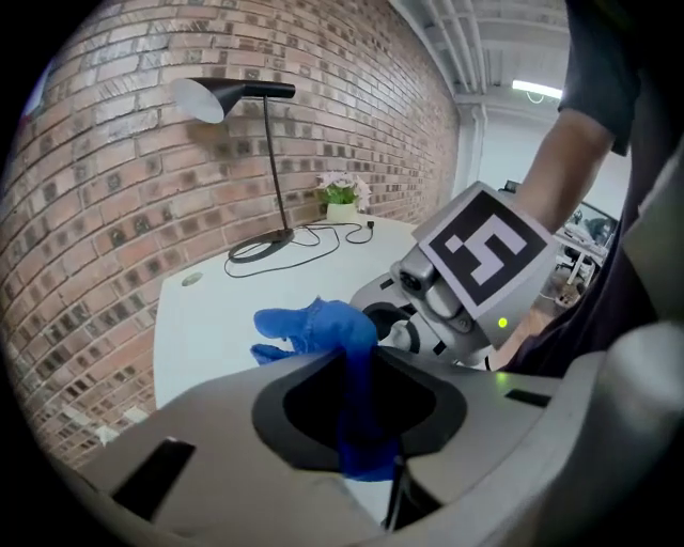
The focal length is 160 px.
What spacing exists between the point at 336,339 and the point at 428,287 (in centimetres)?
7.3

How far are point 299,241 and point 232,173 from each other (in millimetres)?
284

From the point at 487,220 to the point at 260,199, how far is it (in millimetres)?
556

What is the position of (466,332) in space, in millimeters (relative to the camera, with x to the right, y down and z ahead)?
(75, 45, 91)

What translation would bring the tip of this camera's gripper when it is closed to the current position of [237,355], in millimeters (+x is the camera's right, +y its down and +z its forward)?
(-156, 58, 49)

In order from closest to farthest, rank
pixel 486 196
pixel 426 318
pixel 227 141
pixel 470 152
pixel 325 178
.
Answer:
pixel 486 196 < pixel 426 318 < pixel 227 141 < pixel 325 178 < pixel 470 152

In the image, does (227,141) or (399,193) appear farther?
(399,193)

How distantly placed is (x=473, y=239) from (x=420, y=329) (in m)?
0.08

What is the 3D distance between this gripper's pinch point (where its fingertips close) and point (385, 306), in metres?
0.04

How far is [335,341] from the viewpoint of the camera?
10.4cm

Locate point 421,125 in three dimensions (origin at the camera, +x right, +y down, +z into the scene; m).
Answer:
(0.561, -1.206, 1.046)

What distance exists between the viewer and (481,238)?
0.08 metres

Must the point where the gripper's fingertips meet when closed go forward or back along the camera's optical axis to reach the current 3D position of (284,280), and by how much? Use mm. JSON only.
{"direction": "forward", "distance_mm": 188}

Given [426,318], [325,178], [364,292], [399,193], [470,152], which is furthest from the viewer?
[470,152]

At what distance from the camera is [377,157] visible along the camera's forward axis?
0.80 meters

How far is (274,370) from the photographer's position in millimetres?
62

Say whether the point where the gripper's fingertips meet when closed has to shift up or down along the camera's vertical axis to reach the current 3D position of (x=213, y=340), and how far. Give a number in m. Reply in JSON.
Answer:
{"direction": "down", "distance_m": 0.051}

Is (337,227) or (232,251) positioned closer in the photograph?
(232,251)

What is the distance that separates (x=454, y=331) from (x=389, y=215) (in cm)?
109.7

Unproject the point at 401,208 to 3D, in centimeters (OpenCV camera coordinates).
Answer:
(36.2, -46.0, 121.3)

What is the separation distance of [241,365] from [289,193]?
1.737 feet

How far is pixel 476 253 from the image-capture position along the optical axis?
0.08 m

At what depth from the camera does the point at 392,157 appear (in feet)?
2.95

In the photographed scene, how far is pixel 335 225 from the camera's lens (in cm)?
59.2

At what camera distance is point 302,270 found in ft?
1.08

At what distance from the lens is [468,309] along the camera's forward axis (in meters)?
0.08

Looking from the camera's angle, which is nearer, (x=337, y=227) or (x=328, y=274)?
(x=328, y=274)
